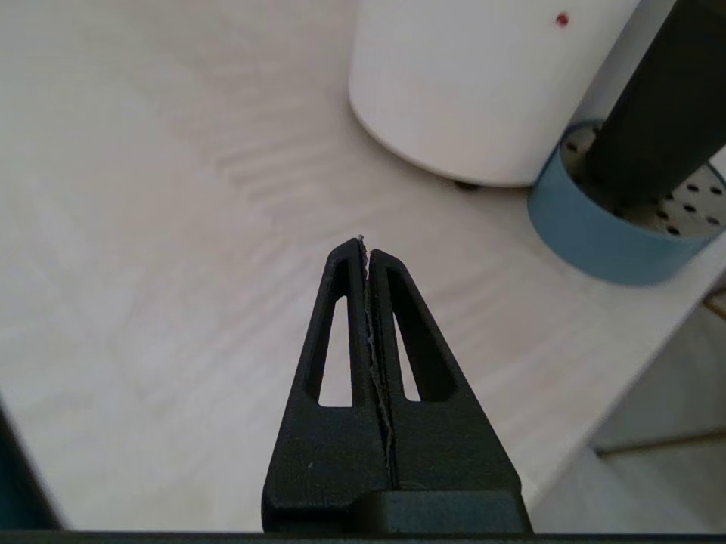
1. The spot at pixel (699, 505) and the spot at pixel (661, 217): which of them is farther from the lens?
the spot at pixel (699, 505)
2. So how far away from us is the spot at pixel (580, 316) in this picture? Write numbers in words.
thirteen inches
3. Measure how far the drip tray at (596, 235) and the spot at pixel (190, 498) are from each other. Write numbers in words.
eleven inches
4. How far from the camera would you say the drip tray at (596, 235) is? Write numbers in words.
thirteen inches
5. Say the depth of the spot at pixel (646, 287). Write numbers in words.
fourteen inches
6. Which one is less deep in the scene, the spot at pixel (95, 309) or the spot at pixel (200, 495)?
the spot at pixel (200, 495)
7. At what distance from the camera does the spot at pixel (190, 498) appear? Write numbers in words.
nine inches
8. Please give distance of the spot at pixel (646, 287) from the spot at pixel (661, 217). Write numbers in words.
two inches
